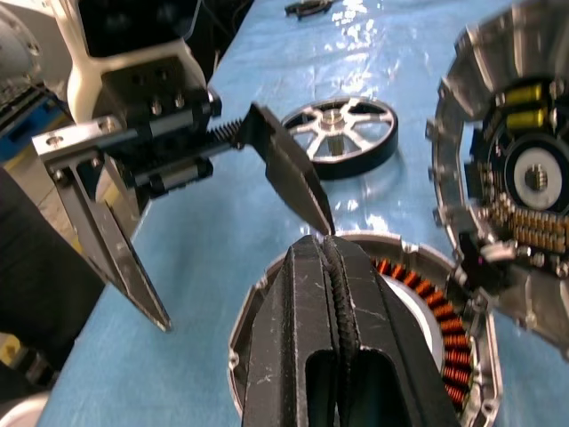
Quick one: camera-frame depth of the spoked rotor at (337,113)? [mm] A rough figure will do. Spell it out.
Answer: two hundred forty-six millimetres
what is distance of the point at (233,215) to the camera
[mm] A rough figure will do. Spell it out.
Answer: two hundred forty millimetres
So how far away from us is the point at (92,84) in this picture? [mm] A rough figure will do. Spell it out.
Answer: one hundred forty-nine millimetres
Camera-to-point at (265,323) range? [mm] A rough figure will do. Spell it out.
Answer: sixty-seven millimetres
